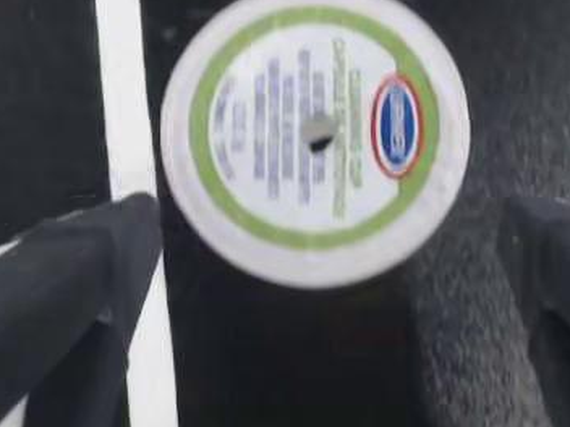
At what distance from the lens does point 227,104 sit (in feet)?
0.67

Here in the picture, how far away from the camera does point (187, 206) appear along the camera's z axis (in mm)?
202

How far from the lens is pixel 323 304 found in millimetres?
200

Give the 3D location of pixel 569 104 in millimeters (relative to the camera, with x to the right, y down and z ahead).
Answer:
(57, -22, 203)

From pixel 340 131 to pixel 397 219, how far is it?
0.066 ft

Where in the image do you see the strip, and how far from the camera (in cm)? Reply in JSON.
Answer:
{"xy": [120, 28], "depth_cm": 21.2}

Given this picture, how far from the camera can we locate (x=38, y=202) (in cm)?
20.8

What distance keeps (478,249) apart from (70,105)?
0.09 metres

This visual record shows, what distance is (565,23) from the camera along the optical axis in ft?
0.67

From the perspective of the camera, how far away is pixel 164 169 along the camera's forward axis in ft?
0.67

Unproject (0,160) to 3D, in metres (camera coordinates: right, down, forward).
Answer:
(-0.057, -0.011, 0.210)

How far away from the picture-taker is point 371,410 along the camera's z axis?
19.6 cm

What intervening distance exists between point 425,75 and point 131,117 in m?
0.06

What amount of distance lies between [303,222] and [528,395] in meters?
0.05

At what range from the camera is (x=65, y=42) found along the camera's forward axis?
21.3 centimetres
